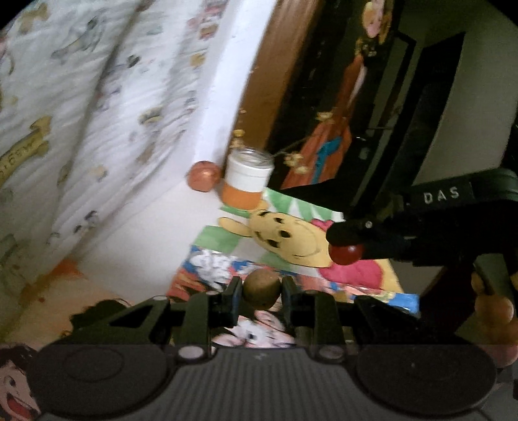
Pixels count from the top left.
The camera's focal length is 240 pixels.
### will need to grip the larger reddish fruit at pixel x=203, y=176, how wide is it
About 6.7 cm across.

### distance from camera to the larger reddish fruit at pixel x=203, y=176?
45.2 cm, roughly.

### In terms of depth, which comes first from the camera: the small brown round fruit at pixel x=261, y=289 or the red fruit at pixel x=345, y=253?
The small brown round fruit is nearer the lens.

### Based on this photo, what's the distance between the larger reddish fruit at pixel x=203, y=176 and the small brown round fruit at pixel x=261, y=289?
approx 36.5 cm

